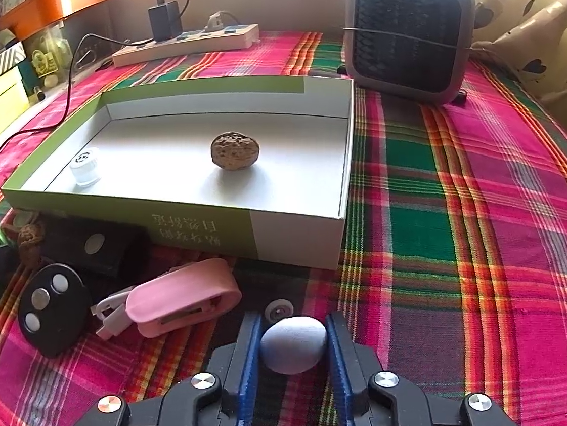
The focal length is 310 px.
If someone said the small white jar at x=86, y=166 is to the right of the walnut at x=234, y=150 in this photo, would they be wrong?
(a) yes
(b) no
(a)

Suppose a bug flipped the camera feed horizontally. Would the small white jar at x=86, y=166 then show up to the left or right of the walnut at x=234, y=150?
(a) left
(b) right
(b)

